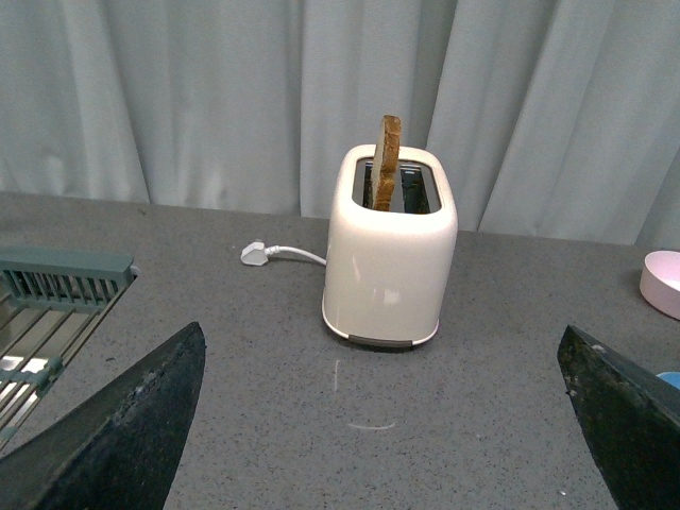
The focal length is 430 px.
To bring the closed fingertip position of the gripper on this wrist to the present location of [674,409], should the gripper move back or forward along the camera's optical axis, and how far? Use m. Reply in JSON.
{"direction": "back", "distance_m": 0.032}

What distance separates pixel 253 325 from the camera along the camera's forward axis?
0.505 metres

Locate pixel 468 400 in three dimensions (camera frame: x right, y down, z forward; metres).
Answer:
(0.132, 0.142, 0.433)

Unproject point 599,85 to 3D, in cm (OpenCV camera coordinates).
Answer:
(36.2, -24.4, 58.4)

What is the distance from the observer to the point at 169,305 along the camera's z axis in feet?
1.737

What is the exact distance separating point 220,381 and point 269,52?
457 mm

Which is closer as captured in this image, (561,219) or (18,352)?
(18,352)

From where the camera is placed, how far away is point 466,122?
622 mm

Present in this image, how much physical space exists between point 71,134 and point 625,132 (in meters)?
0.871

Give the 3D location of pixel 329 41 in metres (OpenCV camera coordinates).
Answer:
(-0.013, -0.304, 0.584)

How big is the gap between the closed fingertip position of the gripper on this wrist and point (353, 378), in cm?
36.2

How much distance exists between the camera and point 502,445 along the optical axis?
15.41 inches

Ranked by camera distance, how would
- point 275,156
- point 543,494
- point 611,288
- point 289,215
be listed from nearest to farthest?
point 543,494 < point 611,288 < point 275,156 < point 289,215

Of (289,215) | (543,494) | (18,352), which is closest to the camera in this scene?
(543,494)

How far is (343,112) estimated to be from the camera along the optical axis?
639 millimetres

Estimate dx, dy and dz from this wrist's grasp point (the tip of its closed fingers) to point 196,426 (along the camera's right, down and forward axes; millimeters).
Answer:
(-143, 135, 289)

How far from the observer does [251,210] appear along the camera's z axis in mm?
758

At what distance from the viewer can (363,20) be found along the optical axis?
564 mm

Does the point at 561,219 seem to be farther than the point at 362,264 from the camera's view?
Yes

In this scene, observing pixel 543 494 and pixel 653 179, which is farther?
pixel 653 179

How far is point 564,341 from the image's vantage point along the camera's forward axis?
9.8 centimetres

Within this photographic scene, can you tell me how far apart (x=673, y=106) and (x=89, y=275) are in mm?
840

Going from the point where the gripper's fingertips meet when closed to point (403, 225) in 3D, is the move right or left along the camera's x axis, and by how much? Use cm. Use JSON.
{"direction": "right", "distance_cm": 4.9}

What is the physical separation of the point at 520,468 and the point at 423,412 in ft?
0.314

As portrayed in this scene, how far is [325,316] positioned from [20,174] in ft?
2.132

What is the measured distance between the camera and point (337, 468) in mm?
367

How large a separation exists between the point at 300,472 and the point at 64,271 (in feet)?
1.437
